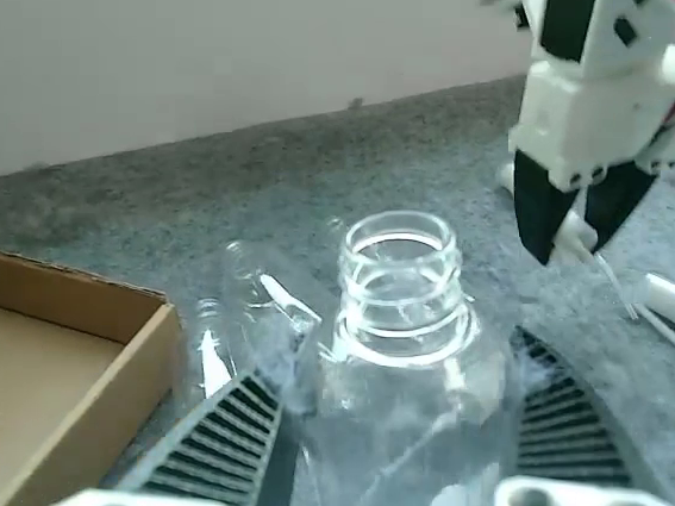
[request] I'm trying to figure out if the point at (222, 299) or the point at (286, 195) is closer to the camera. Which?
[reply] The point at (222, 299)
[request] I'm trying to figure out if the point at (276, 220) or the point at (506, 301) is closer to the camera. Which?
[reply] The point at (506, 301)
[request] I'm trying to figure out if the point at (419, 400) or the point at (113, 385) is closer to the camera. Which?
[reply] The point at (419, 400)
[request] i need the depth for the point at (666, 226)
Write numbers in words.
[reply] Three hundred ninety-five millimetres
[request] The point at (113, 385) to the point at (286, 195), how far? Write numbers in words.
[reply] Two hundred thirty-three millimetres
